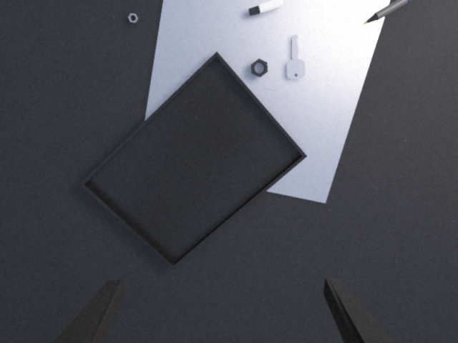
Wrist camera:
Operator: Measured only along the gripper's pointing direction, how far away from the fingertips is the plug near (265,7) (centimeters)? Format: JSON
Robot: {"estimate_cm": 30.7}
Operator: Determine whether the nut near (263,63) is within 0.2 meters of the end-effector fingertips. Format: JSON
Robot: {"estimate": false}
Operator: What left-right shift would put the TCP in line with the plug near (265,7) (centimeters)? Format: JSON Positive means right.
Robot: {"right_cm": 5.0}
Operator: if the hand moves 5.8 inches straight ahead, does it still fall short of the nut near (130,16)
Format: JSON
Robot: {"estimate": true}
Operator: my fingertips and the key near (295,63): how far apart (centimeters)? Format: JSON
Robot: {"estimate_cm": 33.6}
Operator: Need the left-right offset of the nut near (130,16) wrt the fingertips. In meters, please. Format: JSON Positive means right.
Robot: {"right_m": -0.112}
